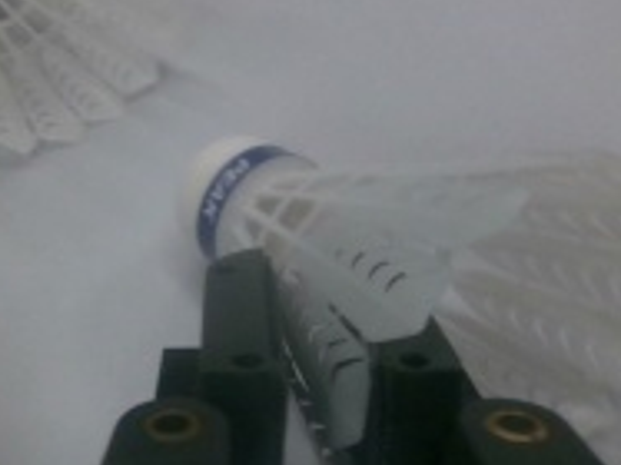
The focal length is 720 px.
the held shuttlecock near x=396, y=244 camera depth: 11 centimeters
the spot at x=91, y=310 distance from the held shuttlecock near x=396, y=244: 6 centimeters
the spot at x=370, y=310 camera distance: 9 centimeters
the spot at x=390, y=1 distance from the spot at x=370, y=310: 12 centimeters
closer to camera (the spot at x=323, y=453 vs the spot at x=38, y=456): the spot at x=323, y=453
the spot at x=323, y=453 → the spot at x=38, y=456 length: 6 centimeters
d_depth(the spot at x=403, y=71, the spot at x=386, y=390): 10 centimeters
